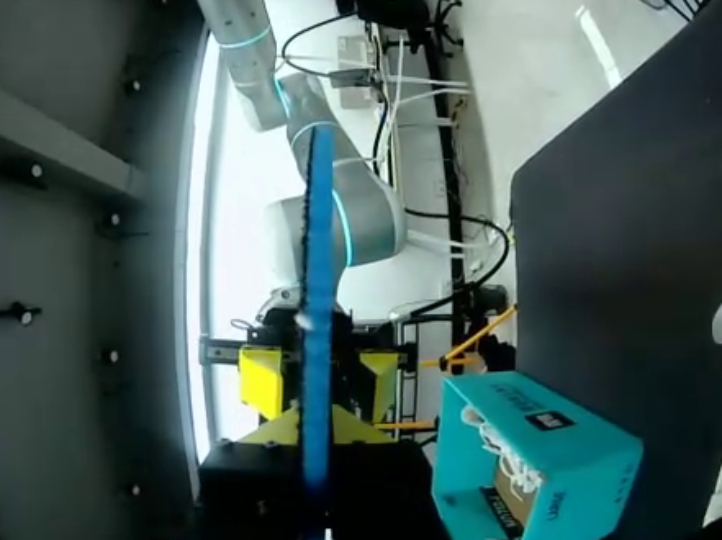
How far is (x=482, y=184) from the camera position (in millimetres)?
2648

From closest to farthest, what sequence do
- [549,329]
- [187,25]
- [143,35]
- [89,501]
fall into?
[549,329] < [89,501] < [143,35] < [187,25]

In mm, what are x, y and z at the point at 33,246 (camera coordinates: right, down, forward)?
(-2376, -206, 1667)

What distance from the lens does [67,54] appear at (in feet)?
5.380

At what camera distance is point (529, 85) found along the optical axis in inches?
66.36

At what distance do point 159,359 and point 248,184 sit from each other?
6.340 ft

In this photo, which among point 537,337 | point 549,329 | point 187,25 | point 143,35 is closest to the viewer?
point 549,329

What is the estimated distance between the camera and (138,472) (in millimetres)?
2663

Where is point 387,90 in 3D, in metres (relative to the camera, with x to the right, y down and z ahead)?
(0.262, -1.537, 2.680)

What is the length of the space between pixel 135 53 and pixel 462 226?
3.954m

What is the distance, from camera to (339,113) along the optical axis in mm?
3378

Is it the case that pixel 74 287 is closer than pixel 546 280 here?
No

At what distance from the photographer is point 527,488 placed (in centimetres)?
39.1

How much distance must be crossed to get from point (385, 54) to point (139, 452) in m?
4.669

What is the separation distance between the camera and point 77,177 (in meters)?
1.915

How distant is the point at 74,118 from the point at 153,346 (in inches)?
89.60

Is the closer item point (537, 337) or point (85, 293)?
point (537, 337)

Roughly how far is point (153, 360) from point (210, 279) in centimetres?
100.9

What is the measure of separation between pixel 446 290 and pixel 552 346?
2.734 m

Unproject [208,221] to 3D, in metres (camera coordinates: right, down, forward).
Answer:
(-1.491, -0.491, 3.149)

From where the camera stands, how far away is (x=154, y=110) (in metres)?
2.886

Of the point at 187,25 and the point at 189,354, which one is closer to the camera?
the point at 189,354

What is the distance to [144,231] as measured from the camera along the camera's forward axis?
9.345ft
